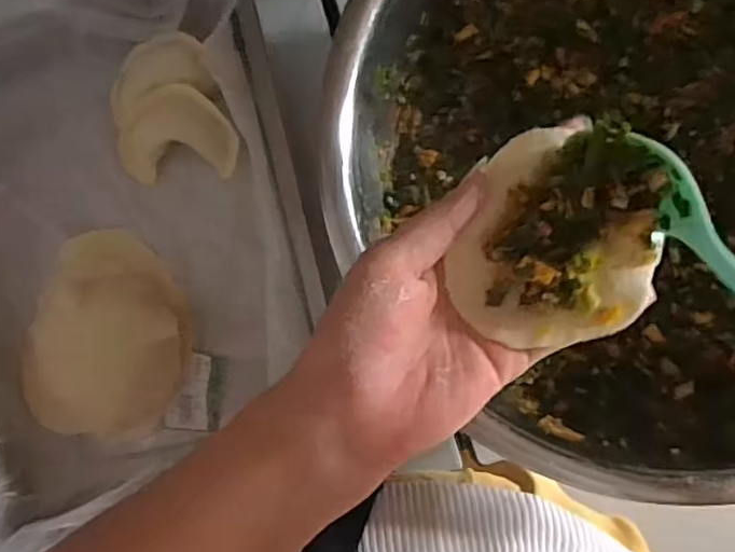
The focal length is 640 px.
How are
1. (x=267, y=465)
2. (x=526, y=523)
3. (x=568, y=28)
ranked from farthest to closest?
(x=568, y=28) > (x=526, y=523) > (x=267, y=465)

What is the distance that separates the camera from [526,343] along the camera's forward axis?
264 mm

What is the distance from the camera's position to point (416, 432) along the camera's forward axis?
0.25m

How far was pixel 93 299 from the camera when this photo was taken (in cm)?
43.9

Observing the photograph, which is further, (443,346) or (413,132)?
(413,132)

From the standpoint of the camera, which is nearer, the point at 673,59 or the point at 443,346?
the point at 443,346

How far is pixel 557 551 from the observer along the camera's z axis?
35.0 cm

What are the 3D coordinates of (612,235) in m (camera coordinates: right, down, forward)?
(0.100, -0.015, 0.274)

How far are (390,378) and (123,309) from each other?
27.1 cm

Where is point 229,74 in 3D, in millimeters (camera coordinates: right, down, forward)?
(-91, -127, 419)

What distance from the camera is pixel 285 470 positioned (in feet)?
0.80

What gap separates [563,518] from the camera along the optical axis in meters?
0.37

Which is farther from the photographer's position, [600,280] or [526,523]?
[526,523]

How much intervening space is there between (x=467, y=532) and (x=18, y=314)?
1.124 ft

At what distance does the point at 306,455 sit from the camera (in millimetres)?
242

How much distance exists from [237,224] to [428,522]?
24.0cm

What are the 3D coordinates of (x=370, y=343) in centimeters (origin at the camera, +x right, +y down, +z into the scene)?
(0.0, 2.6, 23.6)

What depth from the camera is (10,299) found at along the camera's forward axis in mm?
442

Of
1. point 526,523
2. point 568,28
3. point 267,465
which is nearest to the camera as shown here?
point 267,465

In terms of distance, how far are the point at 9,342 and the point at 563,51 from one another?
41.5 centimetres

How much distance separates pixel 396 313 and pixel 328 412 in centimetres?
4.5

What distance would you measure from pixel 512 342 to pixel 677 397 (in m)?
0.18

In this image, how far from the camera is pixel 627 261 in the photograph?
0.27 metres
